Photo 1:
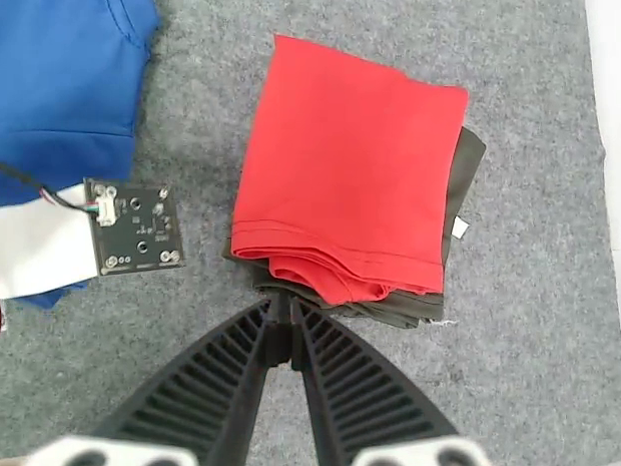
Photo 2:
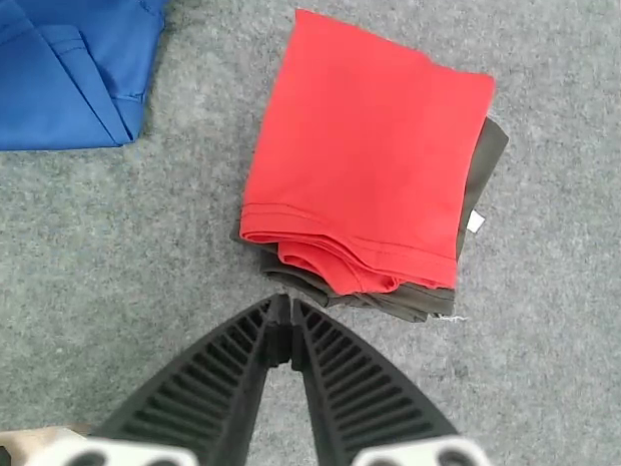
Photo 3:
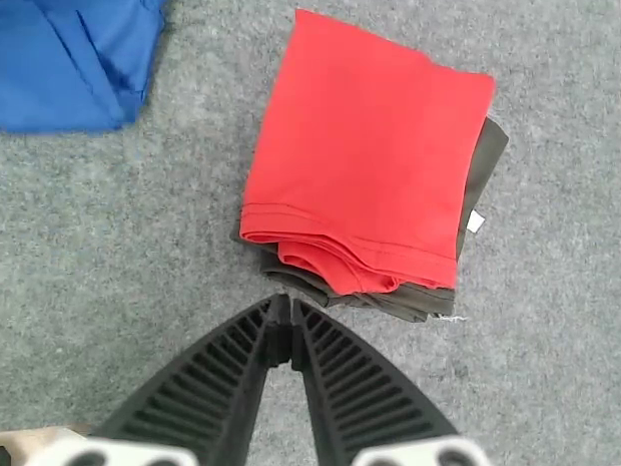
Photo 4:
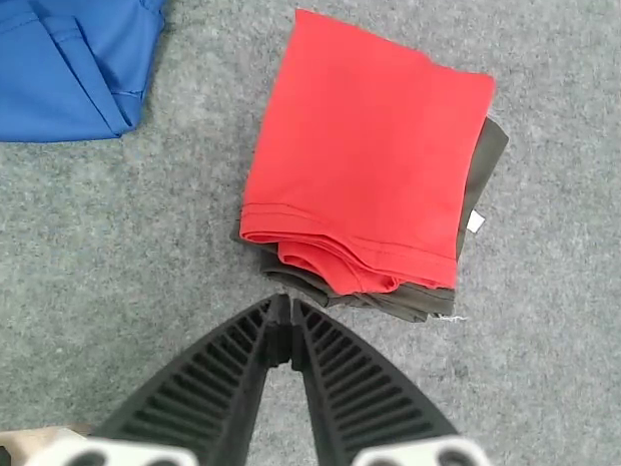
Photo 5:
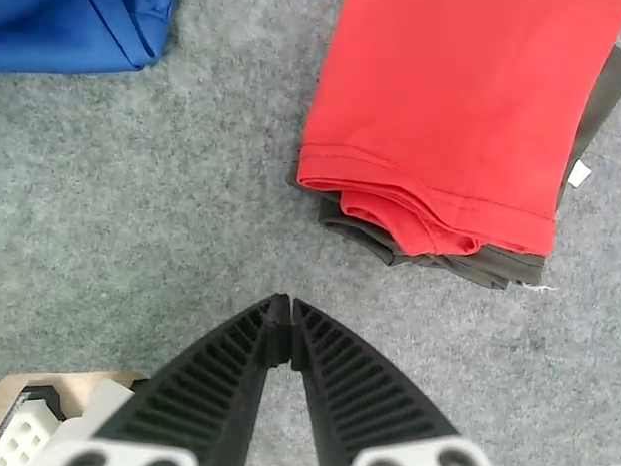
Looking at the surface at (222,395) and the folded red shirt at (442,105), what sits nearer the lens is the surface at (222,395).
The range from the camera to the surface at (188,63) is 0.242 metres.
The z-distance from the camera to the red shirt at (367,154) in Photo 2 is 0.288 metres.
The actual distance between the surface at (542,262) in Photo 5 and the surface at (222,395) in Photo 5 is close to 0.229 metres.
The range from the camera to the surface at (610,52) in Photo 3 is 0.433 metres.
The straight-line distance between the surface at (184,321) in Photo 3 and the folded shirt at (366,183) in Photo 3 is 0.143 metres.
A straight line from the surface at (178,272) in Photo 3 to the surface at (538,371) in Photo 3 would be 0.311 metres long.
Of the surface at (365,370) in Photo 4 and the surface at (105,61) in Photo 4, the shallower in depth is the surface at (365,370) in Photo 4.
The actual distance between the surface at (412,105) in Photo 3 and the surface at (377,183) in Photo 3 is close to 0.061 metres.
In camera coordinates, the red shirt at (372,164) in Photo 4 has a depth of 0.287 metres.
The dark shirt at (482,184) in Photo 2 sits 0.334 metres from the camera.
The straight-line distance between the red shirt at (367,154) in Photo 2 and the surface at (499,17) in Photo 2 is 0.208 metres.
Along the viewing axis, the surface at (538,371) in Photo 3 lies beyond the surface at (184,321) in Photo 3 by 0.099 metres.
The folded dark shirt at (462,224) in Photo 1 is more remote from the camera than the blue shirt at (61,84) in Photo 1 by 0.077 metres.
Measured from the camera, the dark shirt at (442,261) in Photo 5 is 0.269 metres away.
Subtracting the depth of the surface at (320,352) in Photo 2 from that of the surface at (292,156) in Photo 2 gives 0.168 metres.
